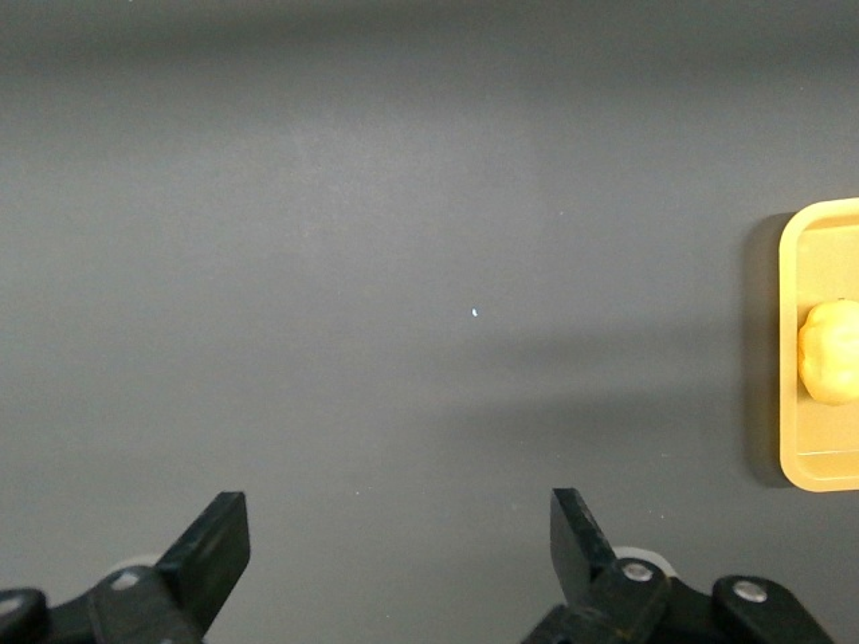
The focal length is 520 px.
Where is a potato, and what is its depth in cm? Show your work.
Location: (832, 352)
Edge pixels: (828, 302), (828, 404)
Size in pixels = 404 - 302 = 102 px
Real size ~ 8.9 cm
Distance from the camera = focal length * real size / size in pixels = 520 * 8.9 / 102 = 45.4 cm
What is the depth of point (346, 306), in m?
0.497
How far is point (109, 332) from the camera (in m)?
0.514
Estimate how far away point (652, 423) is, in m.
0.499
